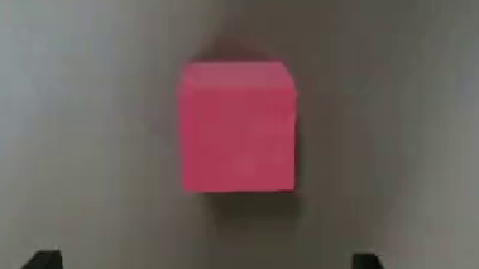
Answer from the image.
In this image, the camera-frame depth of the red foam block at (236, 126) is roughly 252 millimetres.
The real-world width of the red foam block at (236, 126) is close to 61 millimetres.
